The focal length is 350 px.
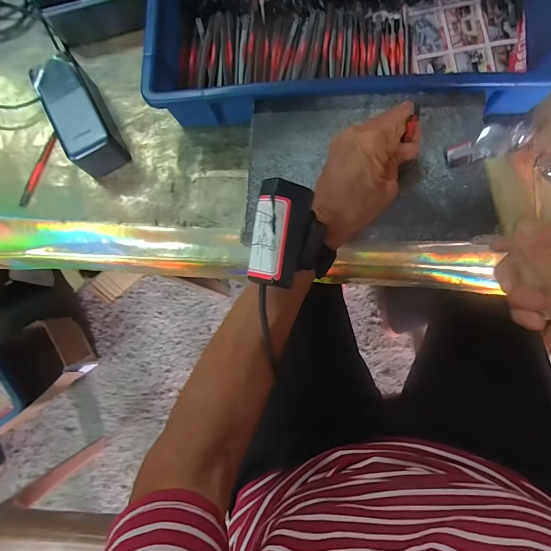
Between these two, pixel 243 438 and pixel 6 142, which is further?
pixel 6 142

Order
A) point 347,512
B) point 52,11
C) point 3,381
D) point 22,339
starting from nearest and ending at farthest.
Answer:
point 347,512
point 52,11
point 3,381
point 22,339

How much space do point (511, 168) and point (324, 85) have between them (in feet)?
0.614

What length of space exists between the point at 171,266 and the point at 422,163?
0.981ft

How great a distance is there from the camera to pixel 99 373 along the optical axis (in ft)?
3.045

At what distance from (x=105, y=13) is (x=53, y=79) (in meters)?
0.123

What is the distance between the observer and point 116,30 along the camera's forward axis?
1.496 feet

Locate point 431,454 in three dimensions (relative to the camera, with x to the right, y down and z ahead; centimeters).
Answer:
(13.9, 16.0, 31.4)

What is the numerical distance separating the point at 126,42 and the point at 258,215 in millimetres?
400

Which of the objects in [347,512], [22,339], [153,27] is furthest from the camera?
[22,339]

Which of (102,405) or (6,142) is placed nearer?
(6,142)

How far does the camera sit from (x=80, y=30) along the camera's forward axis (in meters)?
0.433

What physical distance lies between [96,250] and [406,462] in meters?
0.400

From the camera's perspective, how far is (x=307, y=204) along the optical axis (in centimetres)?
23.7

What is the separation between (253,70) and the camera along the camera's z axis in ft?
1.311

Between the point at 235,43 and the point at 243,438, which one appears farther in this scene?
the point at 235,43

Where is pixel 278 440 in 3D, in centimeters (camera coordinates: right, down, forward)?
(0.3, 17.7, 37.7)

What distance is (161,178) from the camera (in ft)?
1.368

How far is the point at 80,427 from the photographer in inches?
36.00

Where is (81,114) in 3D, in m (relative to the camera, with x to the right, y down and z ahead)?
(-0.210, -0.175, 0.383)

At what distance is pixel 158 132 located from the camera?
428 mm

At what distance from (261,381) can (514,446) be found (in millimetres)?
289

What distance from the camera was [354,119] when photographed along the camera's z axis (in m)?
0.350
